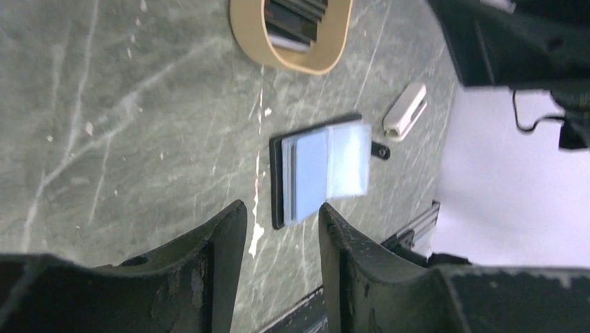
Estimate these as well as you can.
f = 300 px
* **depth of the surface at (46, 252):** 18 cm
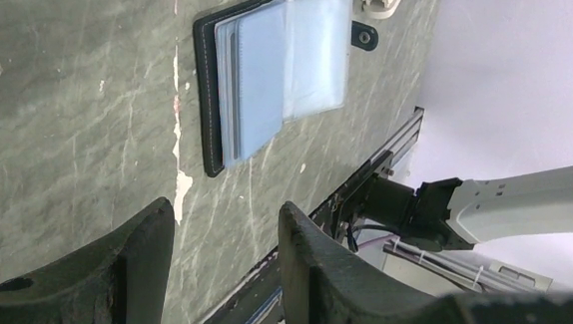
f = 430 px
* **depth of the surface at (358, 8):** 42 cm
